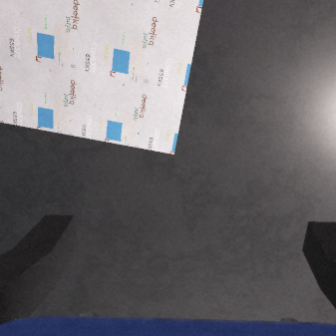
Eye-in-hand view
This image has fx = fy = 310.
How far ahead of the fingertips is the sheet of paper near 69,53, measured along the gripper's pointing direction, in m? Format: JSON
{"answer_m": 0.253}
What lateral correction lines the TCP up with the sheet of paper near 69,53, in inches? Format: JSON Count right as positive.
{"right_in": -5.1}
